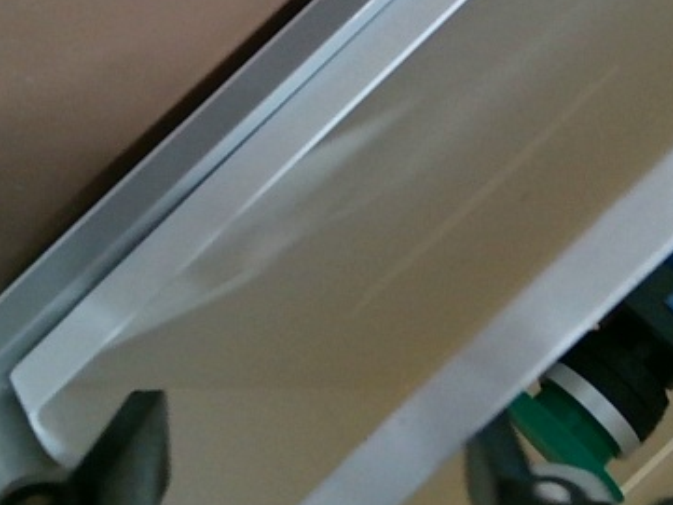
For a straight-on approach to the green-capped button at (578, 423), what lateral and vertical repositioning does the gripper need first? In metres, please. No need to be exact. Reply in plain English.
Pointing the fingers straight at the green-capped button at (578, 423) calls for a shift of 0.06 m to the right and 0.01 m down.

